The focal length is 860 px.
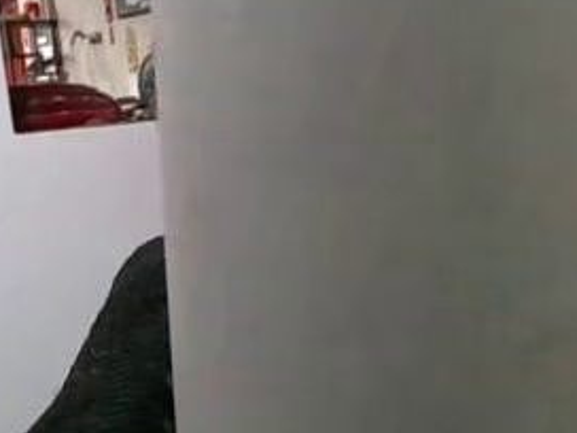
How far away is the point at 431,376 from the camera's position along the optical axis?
0.174ft

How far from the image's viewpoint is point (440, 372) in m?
0.053

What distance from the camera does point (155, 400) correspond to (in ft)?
0.209

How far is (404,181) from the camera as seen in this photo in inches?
2.13

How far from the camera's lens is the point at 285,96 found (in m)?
0.055

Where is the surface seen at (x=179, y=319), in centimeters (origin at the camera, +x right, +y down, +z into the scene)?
(-0.8, 0.7, 6.0)

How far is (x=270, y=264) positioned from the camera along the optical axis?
54 millimetres

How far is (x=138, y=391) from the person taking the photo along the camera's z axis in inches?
2.52

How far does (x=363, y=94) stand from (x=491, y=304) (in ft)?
0.051

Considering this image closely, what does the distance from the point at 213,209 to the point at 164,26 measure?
0.53 inches

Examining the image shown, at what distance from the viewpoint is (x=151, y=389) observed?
2.54 inches

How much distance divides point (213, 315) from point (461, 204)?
18 mm

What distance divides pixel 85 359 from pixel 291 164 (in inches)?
0.99

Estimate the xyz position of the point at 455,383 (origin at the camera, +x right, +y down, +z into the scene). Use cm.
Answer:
(1.0, 1.0, 5.3)

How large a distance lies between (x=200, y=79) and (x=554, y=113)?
2.4cm

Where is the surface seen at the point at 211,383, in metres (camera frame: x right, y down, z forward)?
(-0.005, 0.011, 0.057)

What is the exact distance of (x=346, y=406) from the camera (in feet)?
0.176
